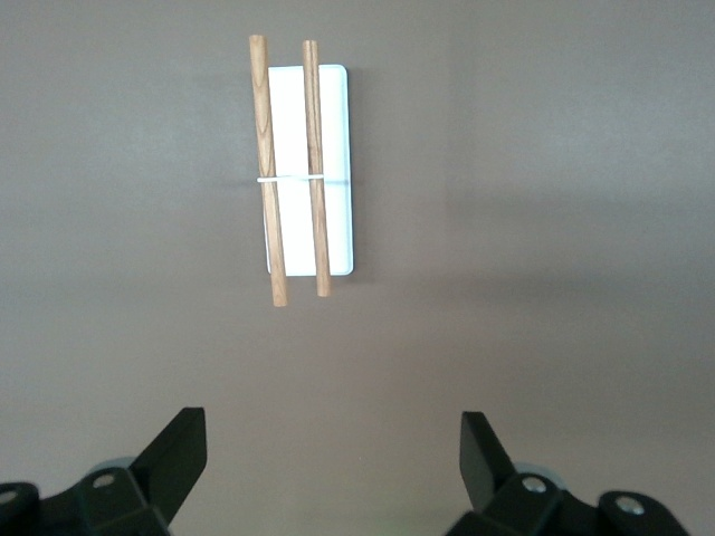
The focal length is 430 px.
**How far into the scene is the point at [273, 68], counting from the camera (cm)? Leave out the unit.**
48.4

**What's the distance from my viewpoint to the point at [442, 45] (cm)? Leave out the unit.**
47.7

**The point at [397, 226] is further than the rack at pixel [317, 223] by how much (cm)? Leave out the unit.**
10.1

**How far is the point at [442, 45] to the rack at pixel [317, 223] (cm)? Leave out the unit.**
25.0

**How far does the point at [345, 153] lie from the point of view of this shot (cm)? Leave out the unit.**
50.1

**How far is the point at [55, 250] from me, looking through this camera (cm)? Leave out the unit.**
54.5

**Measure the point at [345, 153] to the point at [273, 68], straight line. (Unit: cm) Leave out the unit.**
12.3

